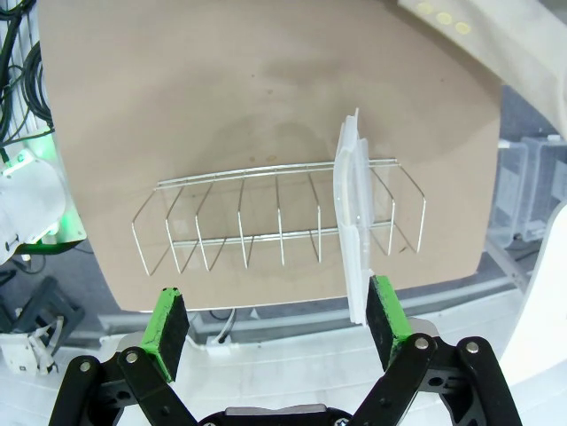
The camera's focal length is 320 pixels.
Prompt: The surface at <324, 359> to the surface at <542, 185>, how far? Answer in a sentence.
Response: The distance separating the surface at <324, 359> and the surface at <542, 185> is roughly 1.45m.

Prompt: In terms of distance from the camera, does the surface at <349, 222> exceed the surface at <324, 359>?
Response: no

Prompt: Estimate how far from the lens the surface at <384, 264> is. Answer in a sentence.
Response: The surface at <384, 264> is at a depth of 0.45m.

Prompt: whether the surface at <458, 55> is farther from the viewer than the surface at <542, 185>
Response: no

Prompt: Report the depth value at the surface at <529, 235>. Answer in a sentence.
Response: Relative to the camera, the surface at <529, 235> sits at a depth of 1.39m.

